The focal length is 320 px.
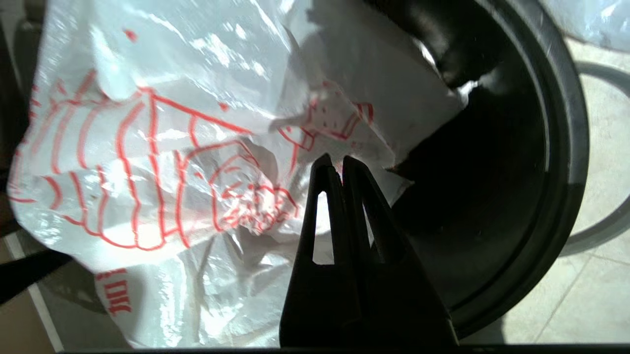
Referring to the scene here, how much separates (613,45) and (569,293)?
33.6cm

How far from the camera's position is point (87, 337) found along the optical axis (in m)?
0.804

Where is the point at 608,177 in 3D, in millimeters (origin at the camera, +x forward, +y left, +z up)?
(372, -349, 0)

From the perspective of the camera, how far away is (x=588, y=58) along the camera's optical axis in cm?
32.9

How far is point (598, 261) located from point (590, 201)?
0.093 metres

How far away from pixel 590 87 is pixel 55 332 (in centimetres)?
120.9

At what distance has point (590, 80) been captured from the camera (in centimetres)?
33.8

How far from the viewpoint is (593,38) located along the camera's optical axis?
0.289 m

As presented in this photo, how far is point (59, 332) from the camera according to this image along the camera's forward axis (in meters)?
0.831

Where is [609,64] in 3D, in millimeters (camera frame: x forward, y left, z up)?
(326, -307, 118)

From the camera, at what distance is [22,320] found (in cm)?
76.8

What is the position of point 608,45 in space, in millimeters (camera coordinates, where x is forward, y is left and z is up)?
(297, -278, 125)

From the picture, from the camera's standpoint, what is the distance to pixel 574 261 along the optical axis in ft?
1.392

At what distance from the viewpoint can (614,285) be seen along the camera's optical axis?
0.425m

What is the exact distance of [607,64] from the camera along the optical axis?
0.327 m
